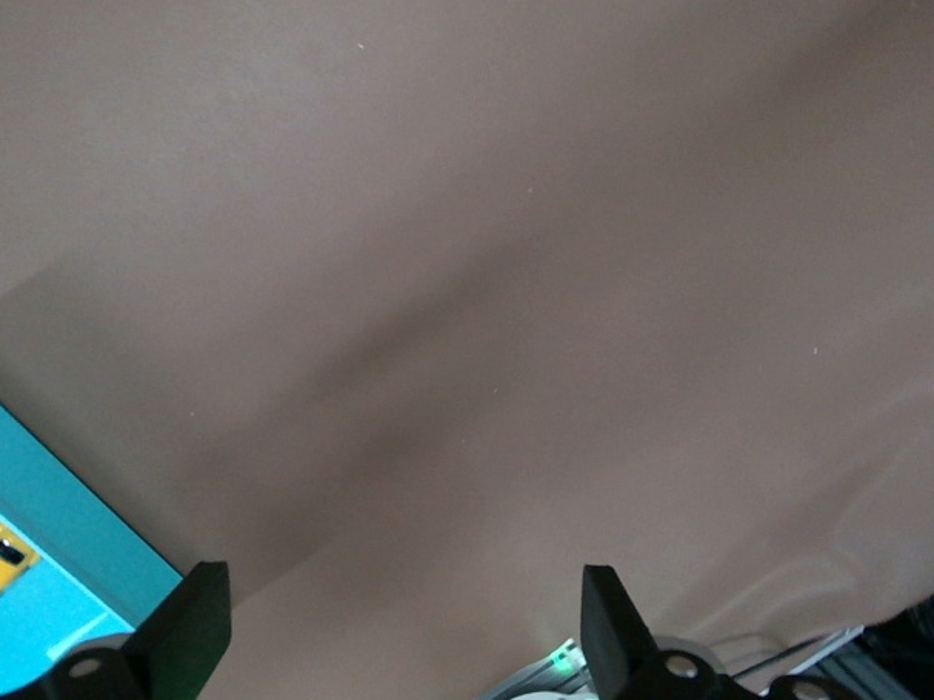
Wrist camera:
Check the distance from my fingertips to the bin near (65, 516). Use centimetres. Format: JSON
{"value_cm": 40.6}
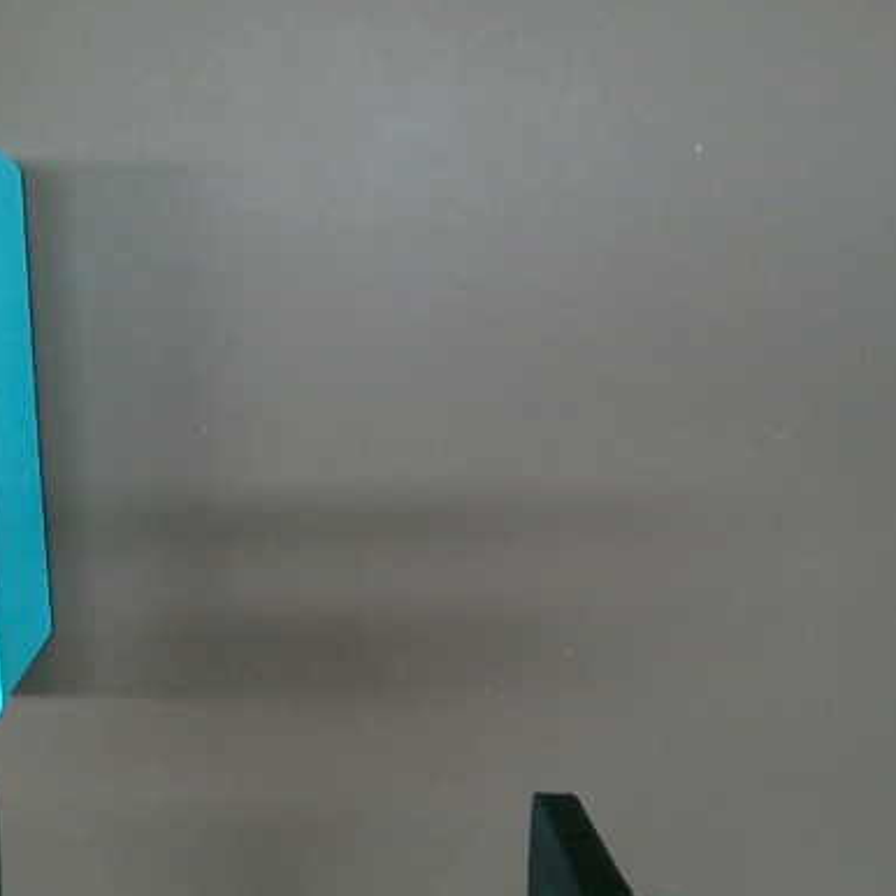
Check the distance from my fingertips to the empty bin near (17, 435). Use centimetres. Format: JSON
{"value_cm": 39.3}
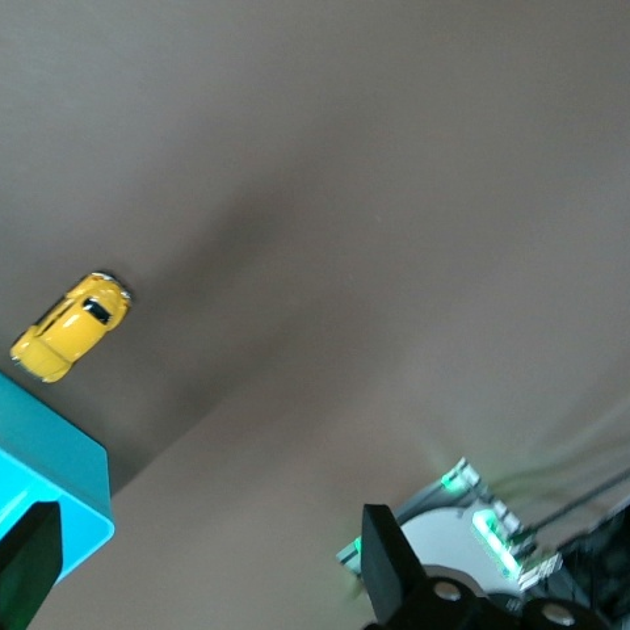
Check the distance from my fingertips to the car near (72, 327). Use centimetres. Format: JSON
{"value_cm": 28.2}
